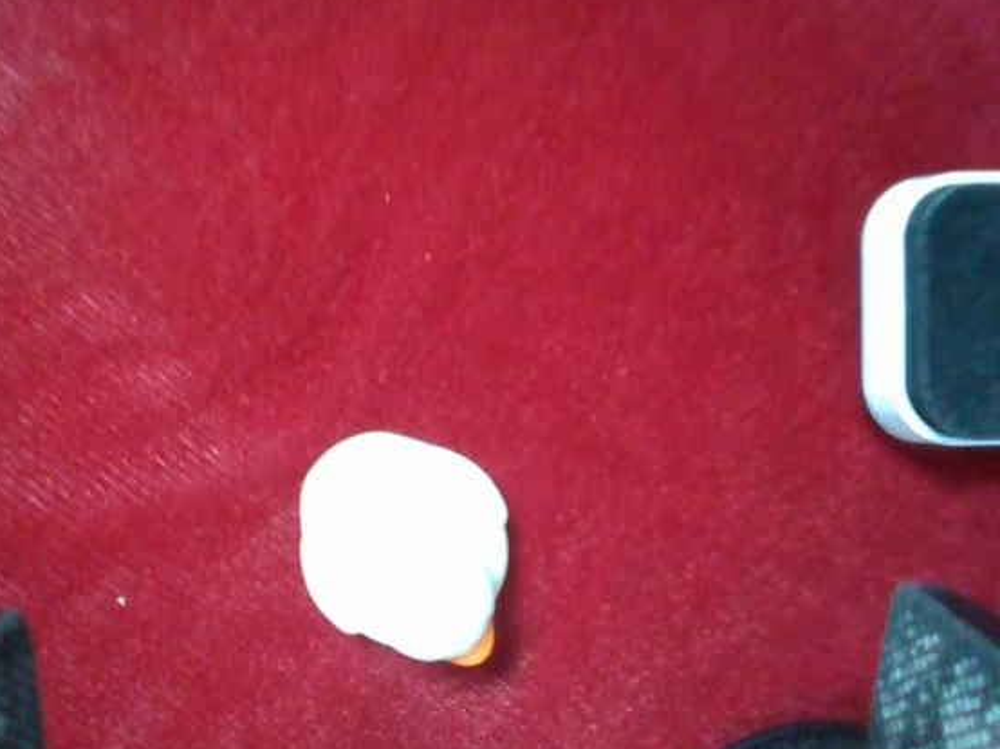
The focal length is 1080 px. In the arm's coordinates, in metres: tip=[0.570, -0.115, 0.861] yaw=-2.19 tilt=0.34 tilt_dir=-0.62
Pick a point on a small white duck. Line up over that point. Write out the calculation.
Small white duck: pixel (401, 569)
Where the gripper would land: (441, 517)
Offset right in the picture ~ -0.007 m
Offset up in the picture ~ -0.010 m
Picture right, in the arm's axes = (cos(yaw), sin(yaw)) = (cos(-2.19), sin(-2.19)) = (-0.580, -0.814)
Picture up, in the arm's axes = (-sin(yaw), cos(yaw)) = (0.814, -0.580)
Move = offset right * picture right + offset up * picture up = -0.007 * (-0.580, -0.814) + (-0.010) * (0.814, -0.580) = (-0.004, 0.011) m
Goal = tip + move = (0.570, -0.115) + (-0.004, 0.011) = (0.566, -0.104) m
Distance to move = sqrt((-0.004)**2 + 0.011**2) = 0.012 m
Lined up before the move (within 0.02 m)? 0.012 < 0.02, so yes
